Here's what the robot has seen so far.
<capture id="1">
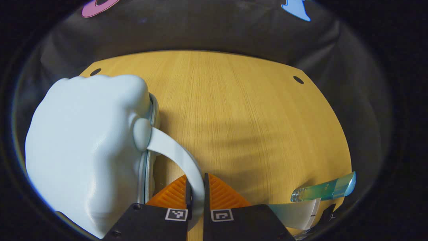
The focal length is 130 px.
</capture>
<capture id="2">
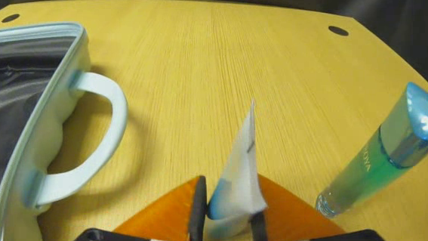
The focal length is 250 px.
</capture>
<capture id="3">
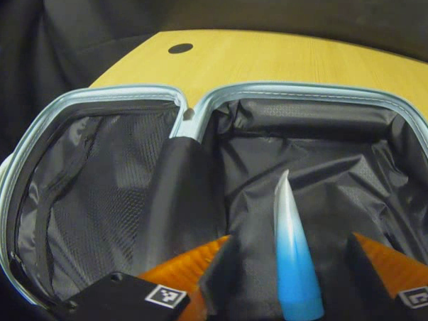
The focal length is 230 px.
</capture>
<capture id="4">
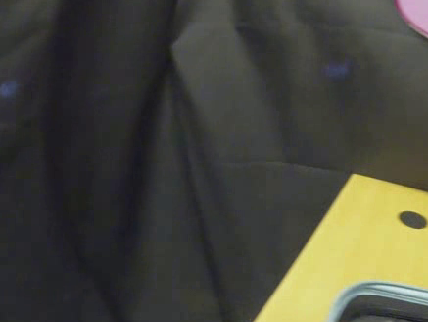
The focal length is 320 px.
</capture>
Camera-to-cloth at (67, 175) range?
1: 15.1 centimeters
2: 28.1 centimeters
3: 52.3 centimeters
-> 3
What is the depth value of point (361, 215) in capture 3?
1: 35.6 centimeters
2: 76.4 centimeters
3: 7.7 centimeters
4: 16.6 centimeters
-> 4
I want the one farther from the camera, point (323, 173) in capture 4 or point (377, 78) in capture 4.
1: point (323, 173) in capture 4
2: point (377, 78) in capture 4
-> 1
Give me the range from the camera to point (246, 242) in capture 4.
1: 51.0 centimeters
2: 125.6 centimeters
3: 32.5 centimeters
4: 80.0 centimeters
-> 4
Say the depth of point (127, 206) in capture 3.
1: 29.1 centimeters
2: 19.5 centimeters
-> 2
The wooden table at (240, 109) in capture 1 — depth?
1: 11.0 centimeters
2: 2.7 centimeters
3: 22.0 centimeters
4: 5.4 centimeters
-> 3
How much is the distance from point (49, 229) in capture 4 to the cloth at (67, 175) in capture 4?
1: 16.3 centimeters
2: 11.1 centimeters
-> 2
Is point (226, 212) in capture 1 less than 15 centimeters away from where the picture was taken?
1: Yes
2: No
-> 1
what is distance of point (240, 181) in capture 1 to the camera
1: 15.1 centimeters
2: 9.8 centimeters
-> 1
